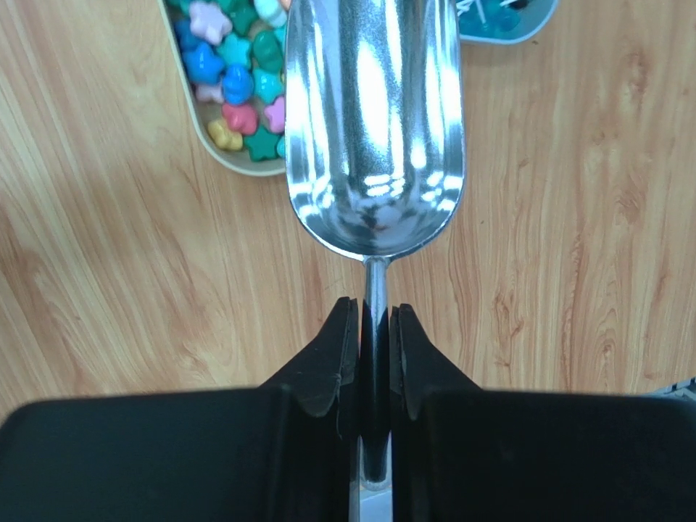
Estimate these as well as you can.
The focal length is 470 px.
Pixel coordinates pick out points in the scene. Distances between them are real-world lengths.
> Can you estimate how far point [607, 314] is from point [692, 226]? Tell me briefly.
Between point [692, 226] and point [607, 314], the distance is 12.4 cm.
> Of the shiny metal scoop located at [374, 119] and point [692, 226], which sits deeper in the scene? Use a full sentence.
Measured from the camera, the farther of the shiny metal scoop located at [374, 119] and point [692, 226] is point [692, 226].
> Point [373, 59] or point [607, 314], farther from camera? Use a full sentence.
Given point [373, 59] and point [607, 314], the farther one from the lens is point [607, 314].
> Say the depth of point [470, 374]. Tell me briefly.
The z-distance from the camera to point [470, 374] is 45.0 cm.
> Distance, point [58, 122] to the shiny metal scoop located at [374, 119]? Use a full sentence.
Going straight from point [58, 122] to the shiny metal scoop located at [374, 119] covers 26.6 cm.
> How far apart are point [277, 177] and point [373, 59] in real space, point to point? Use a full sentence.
The actual distance between point [277, 177] and point [373, 59] is close to 24.0 cm.
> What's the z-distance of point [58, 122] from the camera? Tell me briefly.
Looking through the camera, point [58, 122] is about 29.6 cm away.
